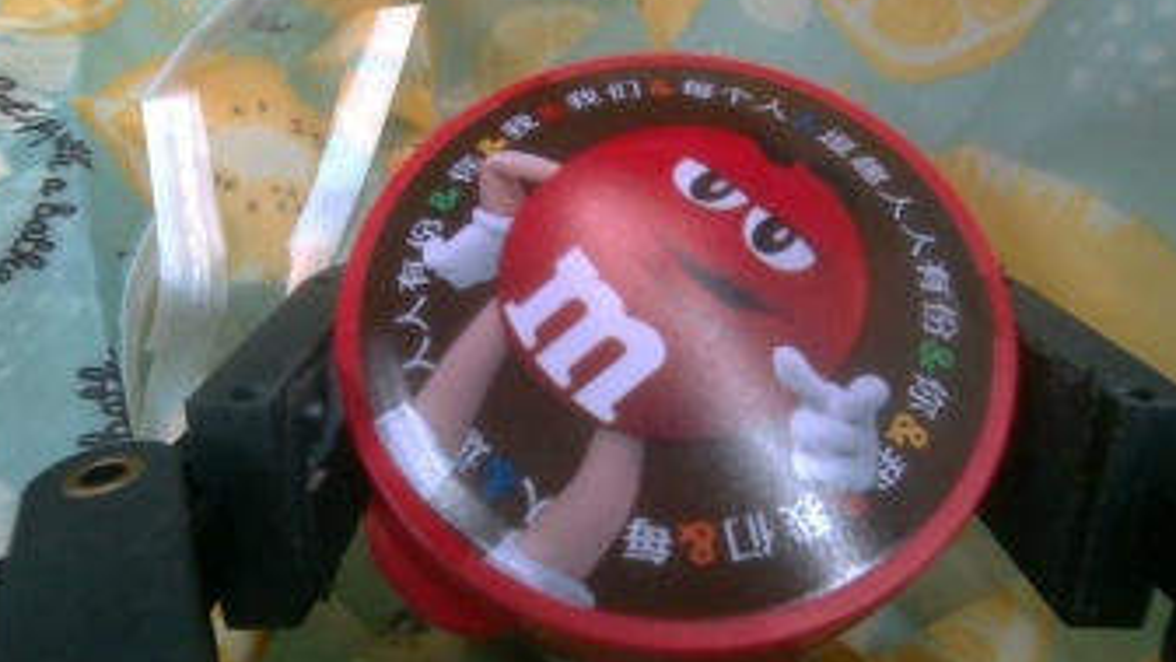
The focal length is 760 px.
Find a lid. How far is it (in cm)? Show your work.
Position in the image: (673, 316)
Edge pixels: (337, 360), (1013, 360)
Span in the image = 1013 - 337 = 676 px
Actual span: about 5.8 cm
Depth = focal length * actual span / span in the image = 760 * 5.8 / 676 = 6.5 cm
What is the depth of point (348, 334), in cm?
6.7
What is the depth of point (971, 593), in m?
0.093
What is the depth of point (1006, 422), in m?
0.062
